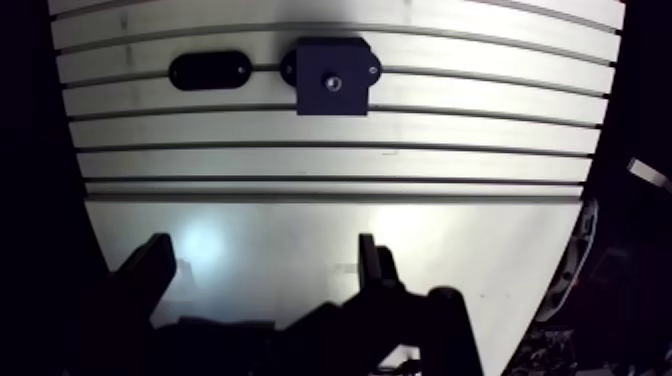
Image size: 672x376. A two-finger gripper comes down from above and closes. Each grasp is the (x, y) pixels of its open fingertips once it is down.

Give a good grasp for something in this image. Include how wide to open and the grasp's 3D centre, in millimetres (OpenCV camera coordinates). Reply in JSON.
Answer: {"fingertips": [[188, 96], [190, 45]], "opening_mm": 65, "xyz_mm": [-173, -154, 424]}

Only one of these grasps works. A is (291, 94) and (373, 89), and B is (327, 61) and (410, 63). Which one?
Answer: A

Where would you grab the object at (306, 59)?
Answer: [[290, 76], [374, 76]]

